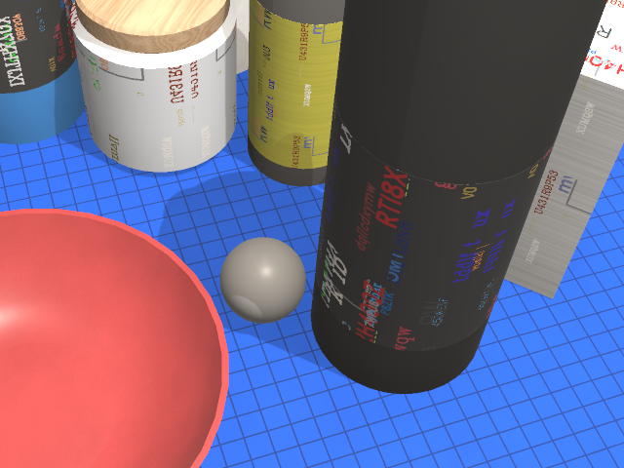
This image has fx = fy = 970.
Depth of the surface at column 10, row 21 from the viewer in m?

0.49

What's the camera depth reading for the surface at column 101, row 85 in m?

0.50

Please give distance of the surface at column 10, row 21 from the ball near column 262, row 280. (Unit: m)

0.18

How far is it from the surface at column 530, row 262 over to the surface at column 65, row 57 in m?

0.27

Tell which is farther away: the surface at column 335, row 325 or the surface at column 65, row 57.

surface at column 65, row 57

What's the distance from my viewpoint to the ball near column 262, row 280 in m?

0.46

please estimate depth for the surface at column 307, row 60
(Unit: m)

0.48

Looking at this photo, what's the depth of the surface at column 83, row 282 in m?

0.48

